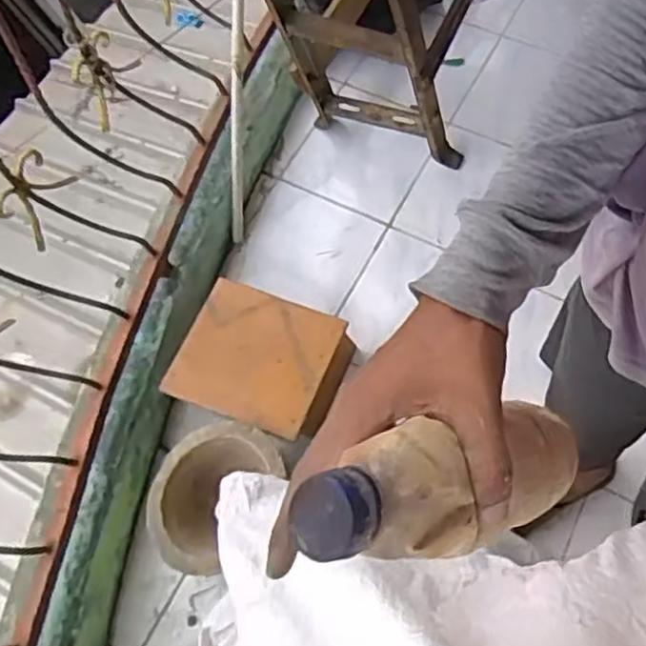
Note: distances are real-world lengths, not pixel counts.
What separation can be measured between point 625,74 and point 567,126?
45mm

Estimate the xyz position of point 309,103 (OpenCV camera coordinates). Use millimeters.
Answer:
(-34, -535, 1632)

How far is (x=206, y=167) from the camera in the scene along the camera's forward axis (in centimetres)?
151.2

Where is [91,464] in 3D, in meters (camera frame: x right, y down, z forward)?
(-0.382, 0.223, 1.406)

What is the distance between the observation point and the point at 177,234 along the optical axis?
149.5 cm

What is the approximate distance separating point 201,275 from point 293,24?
56.1 centimetres

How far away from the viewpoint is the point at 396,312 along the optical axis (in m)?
1.487

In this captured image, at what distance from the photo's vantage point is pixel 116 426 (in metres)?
1.426

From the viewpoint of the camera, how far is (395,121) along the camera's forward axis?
1473 mm

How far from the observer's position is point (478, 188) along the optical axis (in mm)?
1565

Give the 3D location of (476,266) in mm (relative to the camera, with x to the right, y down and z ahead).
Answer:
(81, -31, 354)

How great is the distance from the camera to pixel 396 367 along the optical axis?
0.357 metres

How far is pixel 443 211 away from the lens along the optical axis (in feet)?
4.968

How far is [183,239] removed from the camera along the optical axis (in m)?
1.500

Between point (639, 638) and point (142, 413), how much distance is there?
3.583 feet

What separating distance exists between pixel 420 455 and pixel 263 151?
4.516 feet
